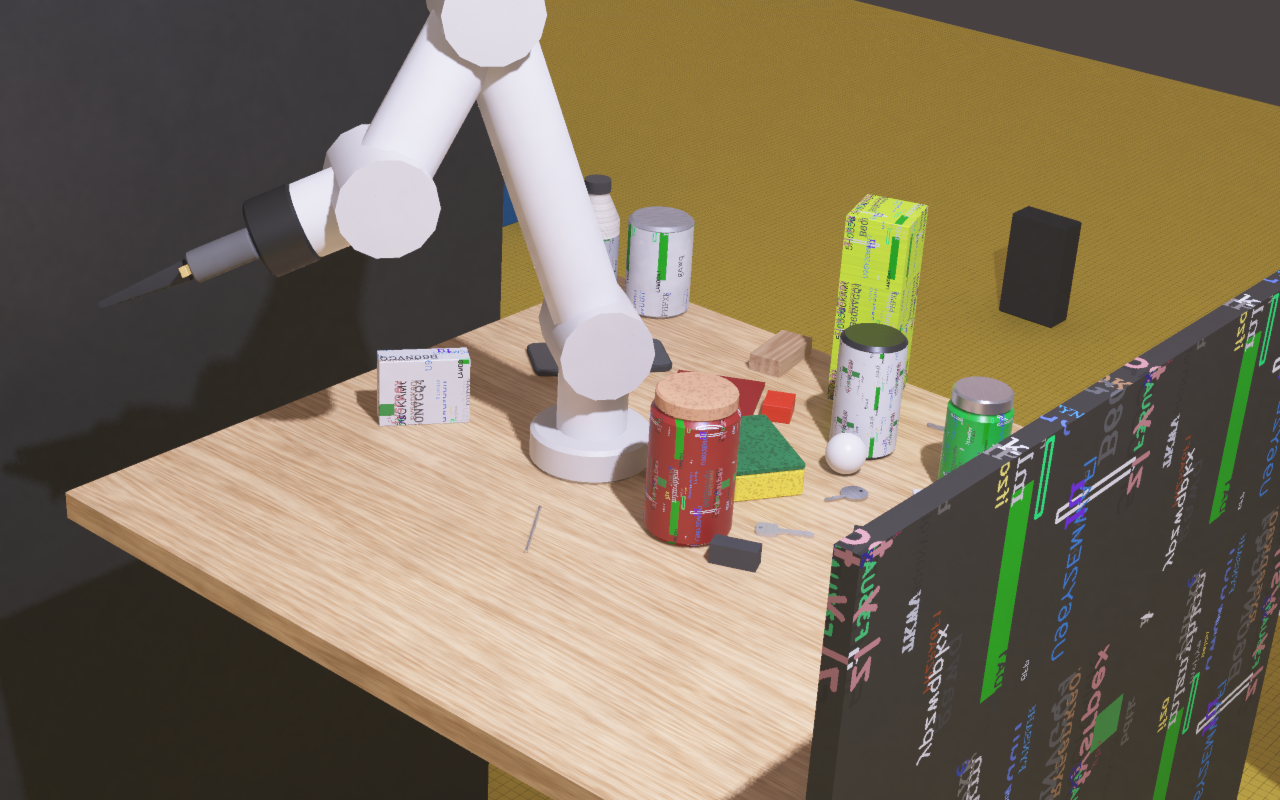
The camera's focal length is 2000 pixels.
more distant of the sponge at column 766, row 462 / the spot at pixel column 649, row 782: The sponge at column 766, row 462.
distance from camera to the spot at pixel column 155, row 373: 2.12 m.
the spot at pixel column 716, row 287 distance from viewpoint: 4.67 m.
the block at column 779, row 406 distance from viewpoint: 2.03 m.
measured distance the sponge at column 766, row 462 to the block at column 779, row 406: 0.16 m.
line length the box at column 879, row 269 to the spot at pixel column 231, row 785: 1.03 m.
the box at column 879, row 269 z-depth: 2.01 m.
